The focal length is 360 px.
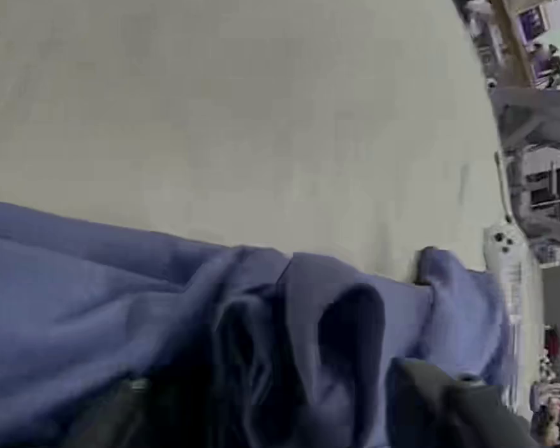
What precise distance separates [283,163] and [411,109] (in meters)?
0.213

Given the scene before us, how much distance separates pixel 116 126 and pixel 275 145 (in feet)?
0.260

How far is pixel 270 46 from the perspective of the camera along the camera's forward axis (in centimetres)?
17.7

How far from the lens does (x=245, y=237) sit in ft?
0.485

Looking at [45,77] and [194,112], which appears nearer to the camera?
[45,77]

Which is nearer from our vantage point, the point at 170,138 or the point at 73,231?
the point at 73,231

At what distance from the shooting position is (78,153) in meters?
0.100

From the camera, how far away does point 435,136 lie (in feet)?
1.213

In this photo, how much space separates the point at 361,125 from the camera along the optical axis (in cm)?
23.9

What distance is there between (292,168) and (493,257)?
0.432 meters

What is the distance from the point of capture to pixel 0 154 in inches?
3.22

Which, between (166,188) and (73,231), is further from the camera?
(166,188)

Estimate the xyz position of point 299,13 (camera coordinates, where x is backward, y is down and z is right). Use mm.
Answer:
(-203, -133, 11)

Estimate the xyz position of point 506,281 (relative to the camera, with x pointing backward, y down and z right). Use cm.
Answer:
(-46.8, 9.0, 33.4)

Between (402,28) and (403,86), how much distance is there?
10.6cm

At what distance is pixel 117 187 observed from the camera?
0.109 meters

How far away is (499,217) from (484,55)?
0.830 meters

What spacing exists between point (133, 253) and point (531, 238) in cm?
280.9

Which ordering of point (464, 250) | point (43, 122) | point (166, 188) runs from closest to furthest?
point (43, 122) < point (166, 188) < point (464, 250)

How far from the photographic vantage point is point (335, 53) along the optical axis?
23.0cm

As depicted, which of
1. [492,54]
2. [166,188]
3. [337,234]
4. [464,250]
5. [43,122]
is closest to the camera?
[43,122]

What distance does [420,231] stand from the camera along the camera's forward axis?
0.291 m

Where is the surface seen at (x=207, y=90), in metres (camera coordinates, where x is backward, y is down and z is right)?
(-0.142, -0.055, -0.030)
